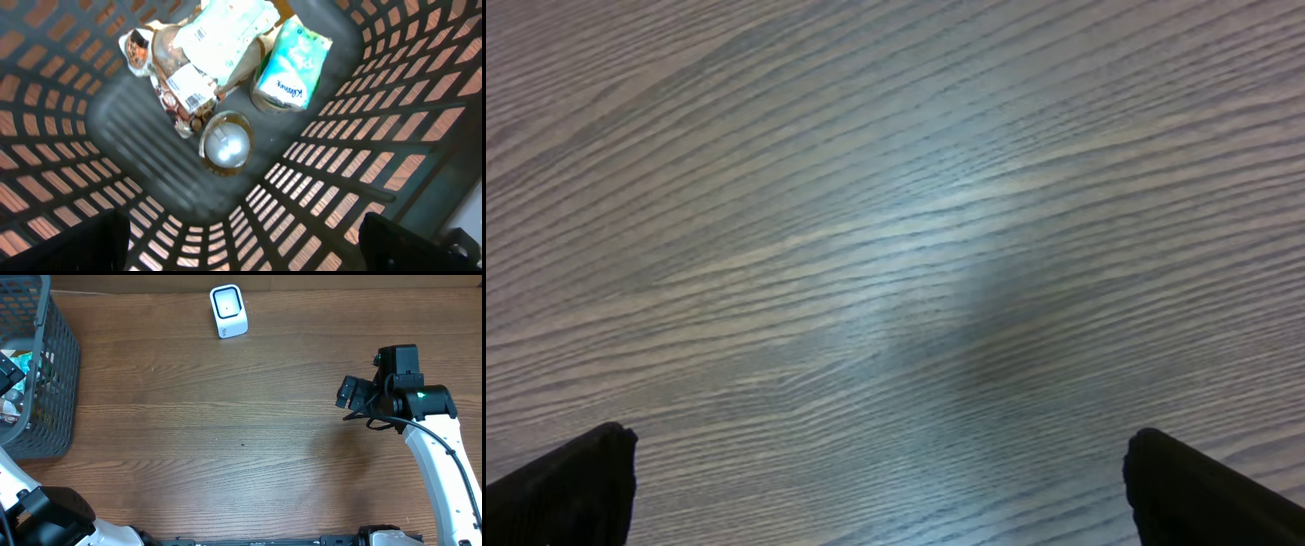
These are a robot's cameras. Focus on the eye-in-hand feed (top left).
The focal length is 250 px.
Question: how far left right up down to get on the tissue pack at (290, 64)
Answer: Right by 45 mm, up by 32 mm

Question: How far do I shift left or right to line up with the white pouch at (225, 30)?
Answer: Left by 18 mm

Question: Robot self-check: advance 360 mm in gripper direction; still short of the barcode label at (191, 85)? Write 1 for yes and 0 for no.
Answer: 0

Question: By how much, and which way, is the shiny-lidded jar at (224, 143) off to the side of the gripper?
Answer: Left by 11 mm

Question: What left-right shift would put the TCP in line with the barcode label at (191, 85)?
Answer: Left by 59 mm

